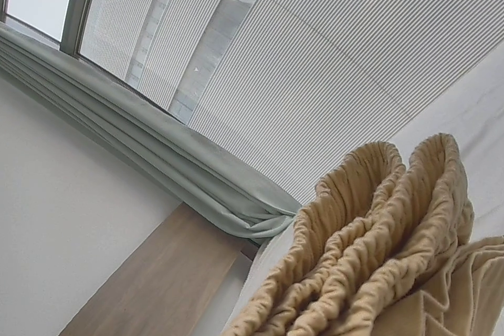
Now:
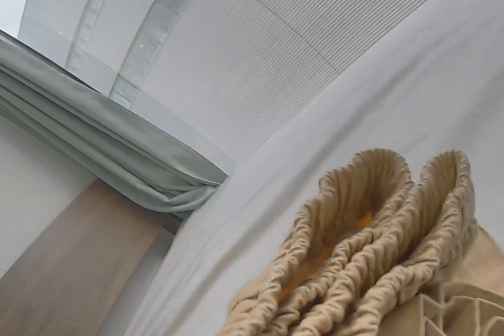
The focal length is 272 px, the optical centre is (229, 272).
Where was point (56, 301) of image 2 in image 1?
[149, 312]
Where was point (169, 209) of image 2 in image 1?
[248, 235]
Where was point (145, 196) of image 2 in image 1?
[228, 221]
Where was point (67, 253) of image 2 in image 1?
[159, 269]
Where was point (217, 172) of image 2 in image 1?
[294, 204]
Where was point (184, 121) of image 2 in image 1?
[265, 155]
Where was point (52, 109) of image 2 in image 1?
[144, 138]
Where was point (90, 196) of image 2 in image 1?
[177, 219]
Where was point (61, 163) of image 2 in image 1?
[148, 187]
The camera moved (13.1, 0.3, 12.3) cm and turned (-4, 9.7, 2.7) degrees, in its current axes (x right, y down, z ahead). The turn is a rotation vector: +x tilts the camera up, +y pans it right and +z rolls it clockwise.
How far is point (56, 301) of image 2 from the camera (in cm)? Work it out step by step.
Same point in image 1: (149, 312)
Lens distortion: too large to triangulate
Estimated depth ~ 85.2 cm
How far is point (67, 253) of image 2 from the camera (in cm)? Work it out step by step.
Same point in image 1: (159, 269)
Lens distortion: too large to triangulate
Estimated depth ~ 94.6 cm
